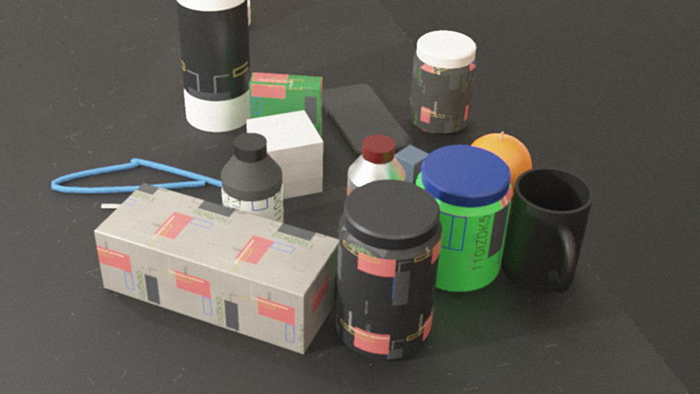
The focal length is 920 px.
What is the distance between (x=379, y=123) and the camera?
1060mm

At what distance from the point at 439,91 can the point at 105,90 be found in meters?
0.407

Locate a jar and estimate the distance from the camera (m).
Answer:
(442,82), 1.013 m

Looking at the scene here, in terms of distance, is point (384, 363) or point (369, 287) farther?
point (384, 363)

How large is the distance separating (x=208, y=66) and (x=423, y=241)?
39.9cm

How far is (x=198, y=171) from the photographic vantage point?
98.8cm

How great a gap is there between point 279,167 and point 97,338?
0.221 meters

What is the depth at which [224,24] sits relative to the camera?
0.974 meters

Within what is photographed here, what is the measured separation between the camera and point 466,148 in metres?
0.836

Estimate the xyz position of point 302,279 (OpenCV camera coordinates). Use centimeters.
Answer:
(-3.9, 6.8, 75.6)

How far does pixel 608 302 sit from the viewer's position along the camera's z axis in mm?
845

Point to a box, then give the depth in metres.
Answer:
[220,266], 0.766 metres

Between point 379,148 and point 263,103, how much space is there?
0.200 meters

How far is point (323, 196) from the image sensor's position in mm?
960

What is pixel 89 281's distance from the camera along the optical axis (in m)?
0.845

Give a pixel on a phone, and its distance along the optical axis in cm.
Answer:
[362, 116], 107.1 cm

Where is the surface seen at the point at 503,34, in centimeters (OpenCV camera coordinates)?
(44.6, -47.4, 268.1)

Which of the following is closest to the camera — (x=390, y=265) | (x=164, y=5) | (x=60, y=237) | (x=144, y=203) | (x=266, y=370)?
(x=390, y=265)

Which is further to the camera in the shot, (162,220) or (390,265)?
(162,220)

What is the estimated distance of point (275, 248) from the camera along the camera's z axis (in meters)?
0.787
